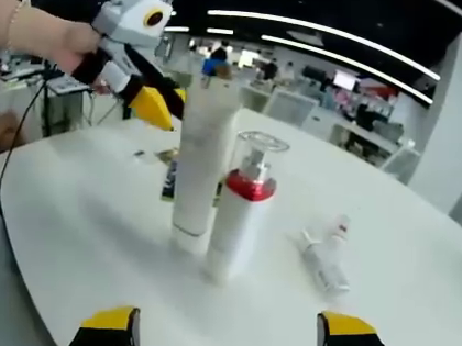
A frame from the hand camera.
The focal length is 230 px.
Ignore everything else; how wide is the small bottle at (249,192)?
4.1cm
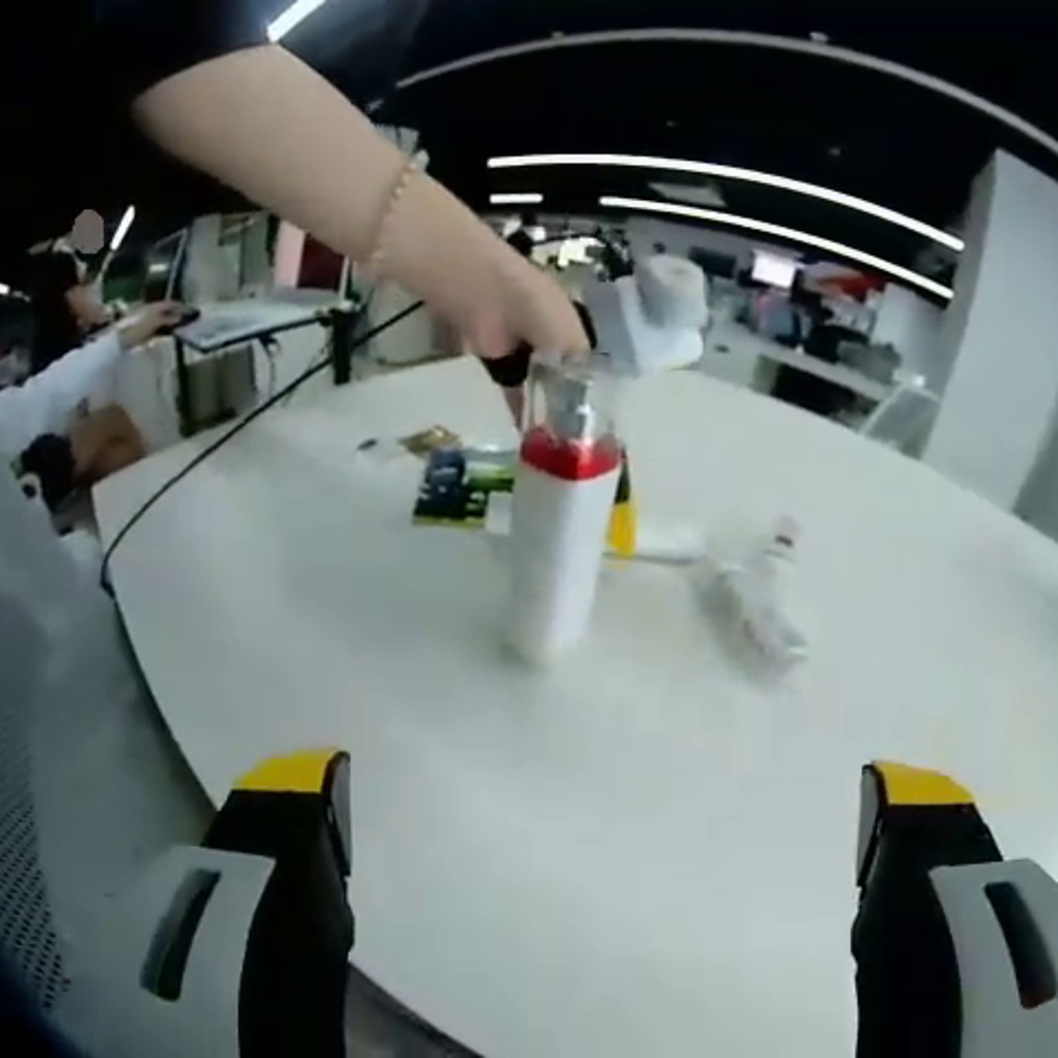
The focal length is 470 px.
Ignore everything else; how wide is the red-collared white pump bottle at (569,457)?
4.4cm
